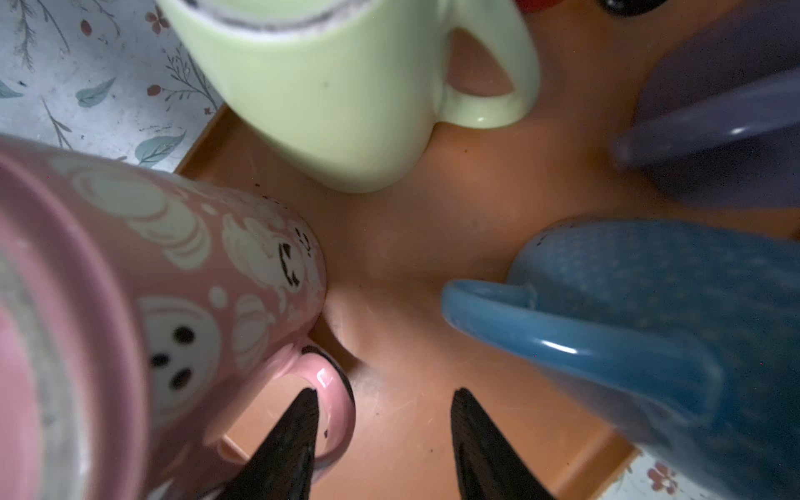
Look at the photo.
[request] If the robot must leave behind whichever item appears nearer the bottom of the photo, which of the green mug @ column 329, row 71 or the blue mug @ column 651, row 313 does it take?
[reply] the green mug
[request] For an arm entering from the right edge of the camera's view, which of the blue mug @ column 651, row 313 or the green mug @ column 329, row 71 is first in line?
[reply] the blue mug
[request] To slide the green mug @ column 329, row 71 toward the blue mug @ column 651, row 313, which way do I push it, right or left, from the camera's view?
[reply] right
